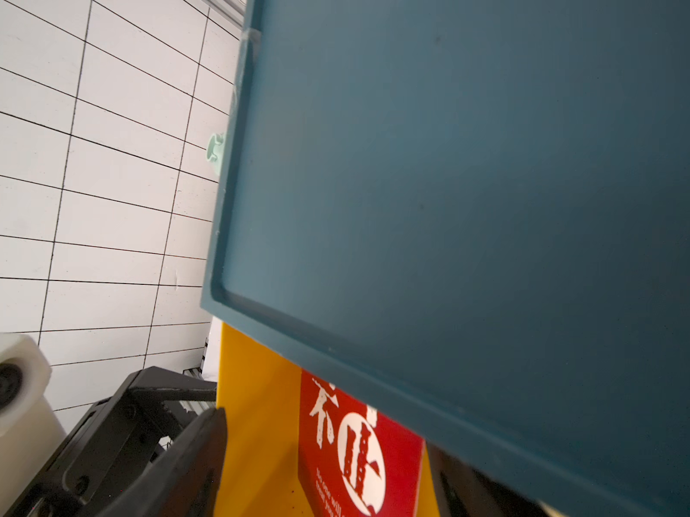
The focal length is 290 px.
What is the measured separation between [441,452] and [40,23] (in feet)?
2.19

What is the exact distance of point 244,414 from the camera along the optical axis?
150 millimetres

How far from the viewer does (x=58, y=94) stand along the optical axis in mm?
410

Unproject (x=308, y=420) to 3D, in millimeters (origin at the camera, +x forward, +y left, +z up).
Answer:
(171, 22, -90)

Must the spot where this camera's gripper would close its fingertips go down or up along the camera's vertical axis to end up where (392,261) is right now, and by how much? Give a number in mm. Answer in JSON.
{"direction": "up", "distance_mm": 50}

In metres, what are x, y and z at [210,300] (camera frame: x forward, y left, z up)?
(0.120, 0.058, -0.017)

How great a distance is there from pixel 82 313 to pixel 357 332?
2.024 ft

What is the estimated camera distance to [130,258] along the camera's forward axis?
514 millimetres

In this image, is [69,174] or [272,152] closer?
[272,152]

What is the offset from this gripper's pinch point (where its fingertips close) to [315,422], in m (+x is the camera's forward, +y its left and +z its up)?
(0.070, 0.011, -0.037)

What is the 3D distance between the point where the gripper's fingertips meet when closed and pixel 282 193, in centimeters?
7.5

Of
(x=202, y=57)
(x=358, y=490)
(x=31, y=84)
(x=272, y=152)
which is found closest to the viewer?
(x=272, y=152)

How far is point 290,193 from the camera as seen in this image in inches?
3.98

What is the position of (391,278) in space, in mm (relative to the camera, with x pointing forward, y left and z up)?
(72, -11, -4)

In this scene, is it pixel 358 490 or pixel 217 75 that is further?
pixel 217 75

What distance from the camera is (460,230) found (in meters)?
0.06

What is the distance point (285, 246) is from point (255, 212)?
0.03m

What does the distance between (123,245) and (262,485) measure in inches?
20.37

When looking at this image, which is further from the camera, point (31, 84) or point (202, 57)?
point (202, 57)

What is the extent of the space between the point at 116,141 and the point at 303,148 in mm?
553

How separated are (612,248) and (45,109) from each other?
0.64m

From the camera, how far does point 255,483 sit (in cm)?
15.8

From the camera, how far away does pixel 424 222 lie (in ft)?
0.22

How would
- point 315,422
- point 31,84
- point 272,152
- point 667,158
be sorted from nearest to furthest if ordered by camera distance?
point 667,158, point 272,152, point 315,422, point 31,84

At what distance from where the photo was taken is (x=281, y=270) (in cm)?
9.9

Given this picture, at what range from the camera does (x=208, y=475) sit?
0.08 meters

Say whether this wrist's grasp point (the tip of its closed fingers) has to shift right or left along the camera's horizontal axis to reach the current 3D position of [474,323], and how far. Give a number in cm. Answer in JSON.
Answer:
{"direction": "right", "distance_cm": 3.2}
